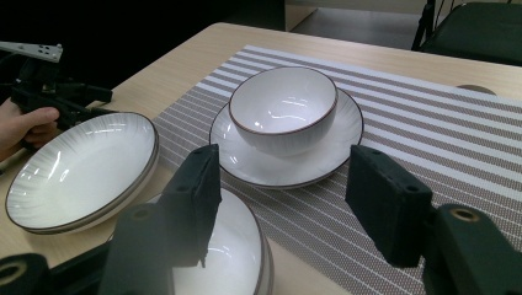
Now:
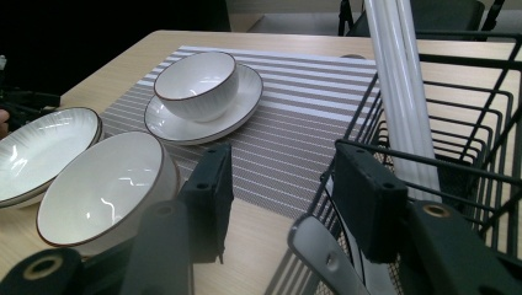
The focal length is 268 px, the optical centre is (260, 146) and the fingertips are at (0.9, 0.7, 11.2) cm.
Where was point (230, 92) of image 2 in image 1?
[327, 127]
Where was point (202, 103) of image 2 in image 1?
[292, 141]
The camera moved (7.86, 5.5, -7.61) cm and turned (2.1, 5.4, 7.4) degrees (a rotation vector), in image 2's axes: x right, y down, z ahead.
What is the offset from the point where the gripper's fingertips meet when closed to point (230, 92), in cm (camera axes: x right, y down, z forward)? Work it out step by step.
Match in image 1: (327, 127)
Lens distortion: small
With the camera's turn undone = (327, 127) rotated by (-2.1, -5.4, -7.4) degrees = (298, 130)
Disparity in x = 298 - 230 = 68 px
Pixels from centre = 298 - 260 = 38 px
Depth = (focal length × move right - pixels from centre × move ahead) / disparity = (268 × 7.86 - 38 × (-7.61)) / 68 = (2106.48 - (-289.18)) / 68 = 2395.66 / 68 = 35.2 cm
Right of the camera = (x - centre x) × depth / focal length = (230 - 260) × 35.2 / 268 = -3.9 cm
Down from the camera = (y - centre y) × depth / focal length = (92 - 146) × 35.2 / 268 = -7.1 cm
Offset = (right, down, depth) - fingertips = (-3.9, -7.1, 35.2) - (0.9, 0.7, 11.2) = (-4.8, -7.8, 24.0) cm
If I closed now, would that point be between the fingertips? no
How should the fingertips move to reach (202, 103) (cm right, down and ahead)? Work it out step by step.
Match in image 1: (292, 141)
Lens distortion: small
With the camera's turn undone = (292, 141) rotated by (-2.1, -5.4, -7.4) degrees = (266, 148)
Disparity in x = 266 - 202 = 64 px
Pixels from centre = 266 - 260 = 6 px
Depth = (focal length × move right - pixels from centre × move ahead) / disparity = (268 × 7.86 - 6 × (-7.61)) / 64 = (2106.48 - (-45.66)) / 64 = 2152.14 / 64 = 33.6 cm
Right of the camera = (x - centre x) × depth / focal length = (202 - 260) × 33.6 / 268 = -7.3 cm
Down from the camera = (y - centre y) × depth / focal length = (103 - 146) × 33.6 / 268 = -5.4 cm
Offset = (right, down, depth) - fingertips = (-7.3, -5.4, 33.6) - (0.9, 0.7, 11.2) = (-8.2, -6.1, 22.4) cm
If I closed now, would that point be between the fingertips? no
